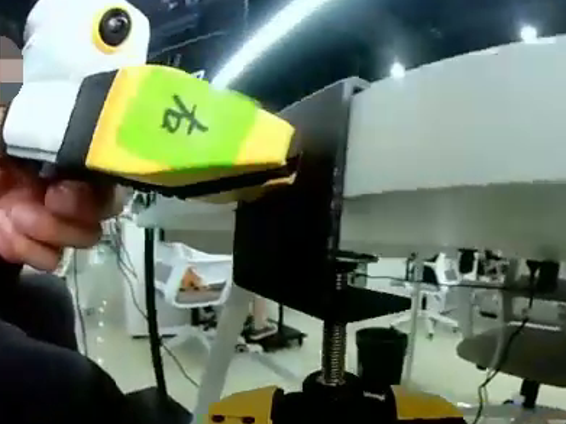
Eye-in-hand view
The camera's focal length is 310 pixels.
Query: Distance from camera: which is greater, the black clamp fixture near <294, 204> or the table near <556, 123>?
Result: The black clamp fixture
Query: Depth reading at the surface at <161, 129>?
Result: 5.9 centimetres
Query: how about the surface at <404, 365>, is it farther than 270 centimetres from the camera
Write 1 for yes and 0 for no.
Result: 0
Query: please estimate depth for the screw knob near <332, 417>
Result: 7.8 centimetres
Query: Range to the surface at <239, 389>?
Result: 127.9 centimetres
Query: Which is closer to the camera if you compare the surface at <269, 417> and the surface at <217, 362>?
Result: The surface at <269, 417>
